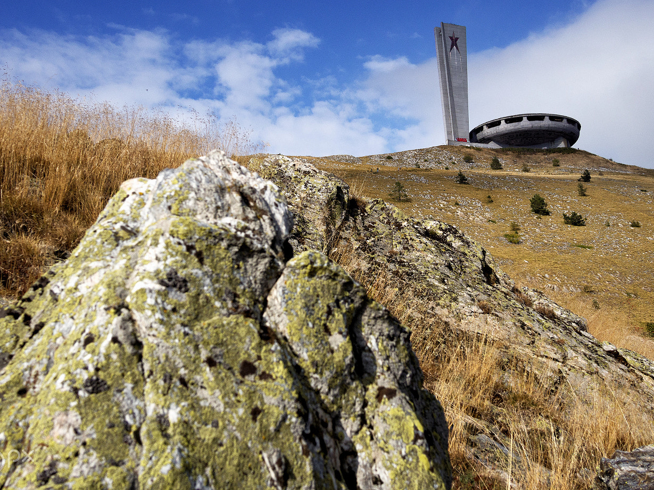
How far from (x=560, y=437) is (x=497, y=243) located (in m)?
23.2

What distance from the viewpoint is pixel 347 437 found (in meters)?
2.06

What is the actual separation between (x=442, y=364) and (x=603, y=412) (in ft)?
5.86

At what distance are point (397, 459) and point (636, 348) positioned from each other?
12.1 m

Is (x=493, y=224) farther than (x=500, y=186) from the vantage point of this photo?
No

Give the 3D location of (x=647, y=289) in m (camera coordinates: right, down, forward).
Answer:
(16.65, 2.30, 19.37)

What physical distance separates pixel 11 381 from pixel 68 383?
0.36 metres

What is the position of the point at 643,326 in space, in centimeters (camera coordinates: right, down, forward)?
(1336, 344, 1577)

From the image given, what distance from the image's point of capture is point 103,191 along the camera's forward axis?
4914 millimetres

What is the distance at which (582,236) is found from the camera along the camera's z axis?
1040 inches

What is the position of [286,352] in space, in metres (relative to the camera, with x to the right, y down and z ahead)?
(-0.22, 0.58, 2.02)

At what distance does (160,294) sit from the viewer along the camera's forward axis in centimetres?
186

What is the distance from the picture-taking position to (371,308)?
2.46m

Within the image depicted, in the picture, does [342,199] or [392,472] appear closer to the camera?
[392,472]

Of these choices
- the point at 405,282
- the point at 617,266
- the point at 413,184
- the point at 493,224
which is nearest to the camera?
the point at 405,282

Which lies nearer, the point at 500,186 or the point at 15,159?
the point at 15,159

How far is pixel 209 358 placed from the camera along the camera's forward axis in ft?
5.91

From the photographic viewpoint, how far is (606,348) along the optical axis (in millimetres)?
5484

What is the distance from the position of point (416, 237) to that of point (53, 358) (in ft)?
17.4

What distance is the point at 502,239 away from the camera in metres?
25.6

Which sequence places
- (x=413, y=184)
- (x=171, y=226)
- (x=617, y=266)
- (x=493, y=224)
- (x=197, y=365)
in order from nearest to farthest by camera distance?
(x=197, y=365) < (x=171, y=226) < (x=617, y=266) < (x=493, y=224) < (x=413, y=184)

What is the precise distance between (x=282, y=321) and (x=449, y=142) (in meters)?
81.0

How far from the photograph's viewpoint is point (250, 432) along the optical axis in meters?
1.68
